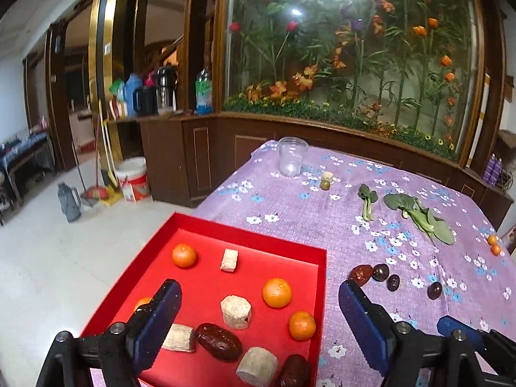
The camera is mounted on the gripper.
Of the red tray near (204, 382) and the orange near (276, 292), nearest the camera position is the red tray.
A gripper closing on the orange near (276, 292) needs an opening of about 0.03 metres.
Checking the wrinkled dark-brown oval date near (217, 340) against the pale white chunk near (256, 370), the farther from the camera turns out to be the wrinkled dark-brown oval date.
